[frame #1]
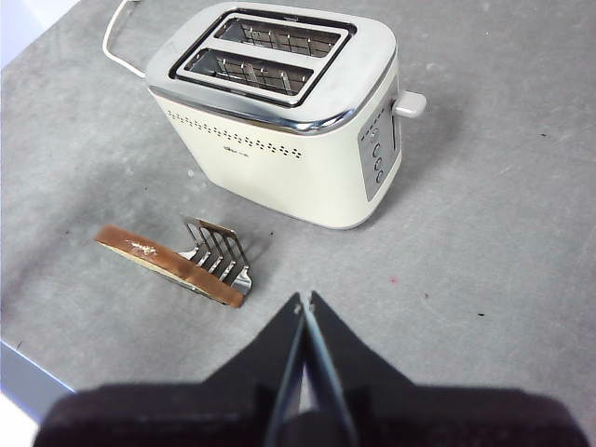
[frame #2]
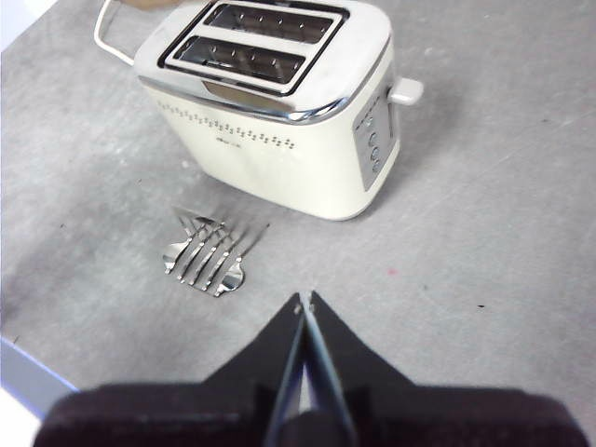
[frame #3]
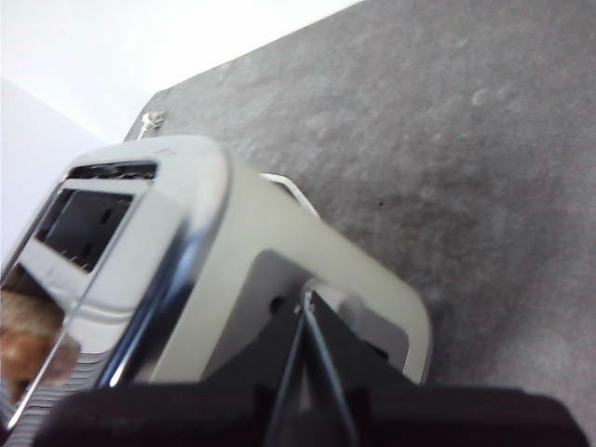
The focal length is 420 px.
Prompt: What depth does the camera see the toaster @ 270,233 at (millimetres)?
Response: 159

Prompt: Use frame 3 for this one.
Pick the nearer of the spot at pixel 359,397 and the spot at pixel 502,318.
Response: spot at pixel 359,397

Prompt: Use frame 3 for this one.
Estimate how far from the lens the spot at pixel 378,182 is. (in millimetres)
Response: 352

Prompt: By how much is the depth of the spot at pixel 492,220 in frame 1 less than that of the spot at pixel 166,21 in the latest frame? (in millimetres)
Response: 237

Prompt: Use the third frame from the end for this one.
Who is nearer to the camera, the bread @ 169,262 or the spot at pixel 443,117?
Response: bread @ 169,262

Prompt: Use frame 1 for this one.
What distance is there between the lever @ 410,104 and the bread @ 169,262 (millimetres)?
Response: 262

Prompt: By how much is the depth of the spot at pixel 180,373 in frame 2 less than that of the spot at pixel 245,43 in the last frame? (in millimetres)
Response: 238

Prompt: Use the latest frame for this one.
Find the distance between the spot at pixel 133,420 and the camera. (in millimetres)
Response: 53

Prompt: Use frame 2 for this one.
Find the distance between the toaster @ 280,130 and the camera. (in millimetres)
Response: 352

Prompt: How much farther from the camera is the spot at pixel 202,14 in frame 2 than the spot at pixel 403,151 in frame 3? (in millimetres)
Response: 87

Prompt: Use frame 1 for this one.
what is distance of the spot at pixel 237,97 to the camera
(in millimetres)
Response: 378

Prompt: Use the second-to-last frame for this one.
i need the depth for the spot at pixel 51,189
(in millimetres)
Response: 623

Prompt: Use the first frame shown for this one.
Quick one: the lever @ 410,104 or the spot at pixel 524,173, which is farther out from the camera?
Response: spot at pixel 524,173

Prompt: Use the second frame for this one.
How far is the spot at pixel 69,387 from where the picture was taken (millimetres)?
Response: 458

